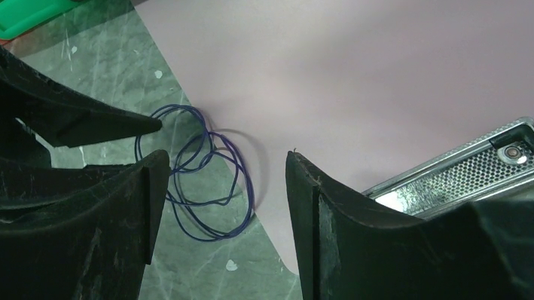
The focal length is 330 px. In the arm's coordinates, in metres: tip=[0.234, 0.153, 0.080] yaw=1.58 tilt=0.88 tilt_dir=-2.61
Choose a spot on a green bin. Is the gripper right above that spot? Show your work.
Green bin: pixel (8, 4)
Where the gripper would land: (288, 133)
Gap right in the image ≈ -0.237 m
Gap up in the image ≈ 0.097 m
Image right, in the arm's axes = (cos(yaw), sin(yaw)) = (cos(1.58), sin(1.58)) = (-0.009, 1.000)
Image up, in the arm's axes = (-sin(yaw), cos(yaw)) = (-1.000, -0.009)
Move = gap right × image right + gap up × image up = -0.237 × (-0.009, 1.000) + 0.097 × (-1.000, -0.009) = (-0.095, -0.238) m
Goal = tip + move = (0.234, 0.153) + (-0.095, -0.238) = (0.139, -0.085) m
Length of the move = √((-0.095)² + (-0.238)²) = 0.256 m
Lined up (within 0.02 m)? 0.256 ≥ 0.02, so no
